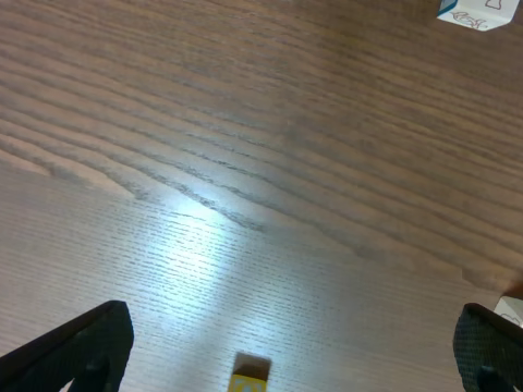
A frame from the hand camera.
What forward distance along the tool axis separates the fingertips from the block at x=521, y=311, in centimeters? Approximately 11.4 centimetres
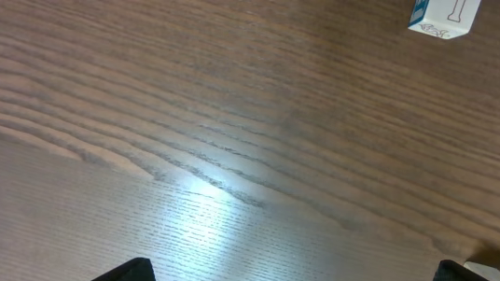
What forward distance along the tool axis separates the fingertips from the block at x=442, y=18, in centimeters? Approximately 13.5 centimetres
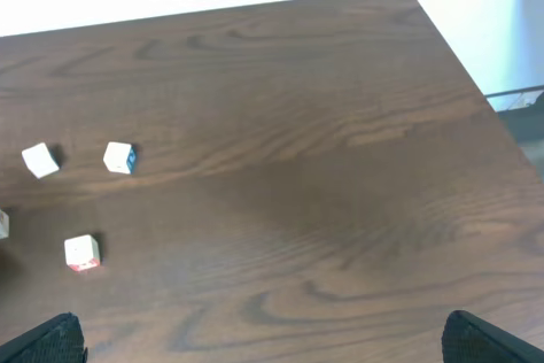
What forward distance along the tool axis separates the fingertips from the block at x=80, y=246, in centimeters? Approximately 30.7 centimetres
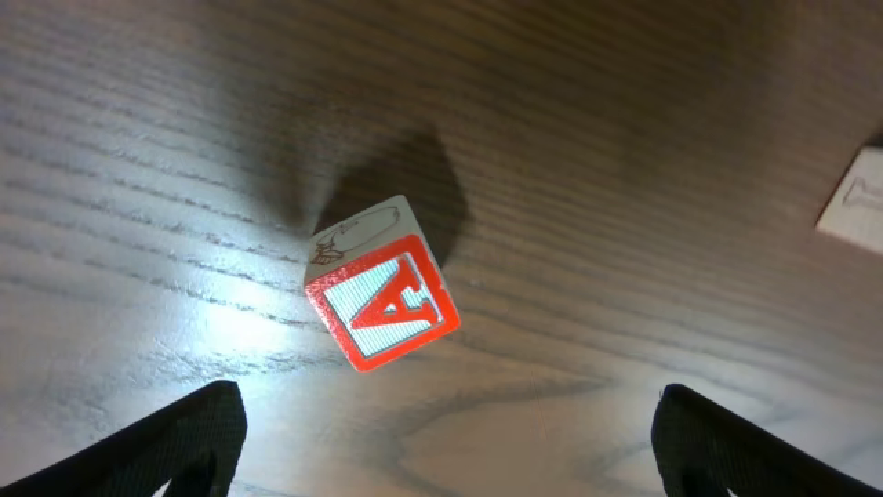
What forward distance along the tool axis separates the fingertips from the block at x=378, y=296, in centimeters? Approximately 2.1 centimetres
